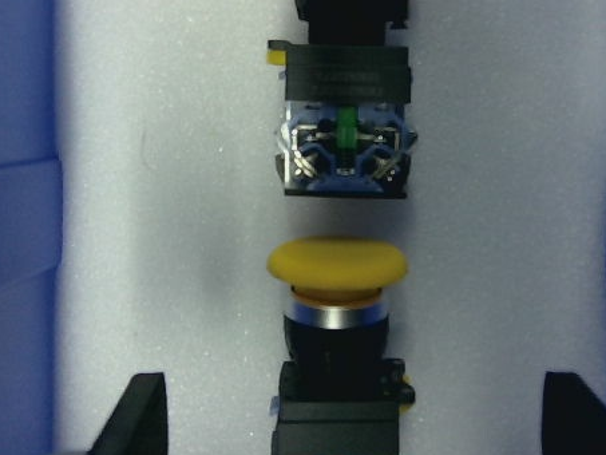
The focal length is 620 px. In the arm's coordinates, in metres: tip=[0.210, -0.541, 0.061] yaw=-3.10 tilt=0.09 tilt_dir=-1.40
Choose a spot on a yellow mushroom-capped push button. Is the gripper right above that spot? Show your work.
Yellow mushroom-capped push button: pixel (337, 264)
Where the gripper would land: (359, 374)
Offset right in the image ≈ -0.005 m
Offset up in the image ≈ 0.030 m
Image right, in the arm's axes = (cos(yaw), sin(yaw)) = (cos(-3.10), sin(-3.10)) = (-0.999, -0.042)
Image up, in the arm's axes = (-sin(yaw), cos(yaw)) = (0.042, -0.999)
Move = offset right * image right + offset up * image up = -0.005 * (-0.999, -0.042) + 0.030 * (0.042, -0.999) = (0.006, -0.030) m
Goal = tip + move = (0.210, -0.541) + (0.006, -0.030) = (0.216, -0.571) m
Distance to move = sqrt(0.006^2 + (-0.030)^2) = 0.031 m
Lined up (within 0.02 m)? 0.031 >= 0.02, so no
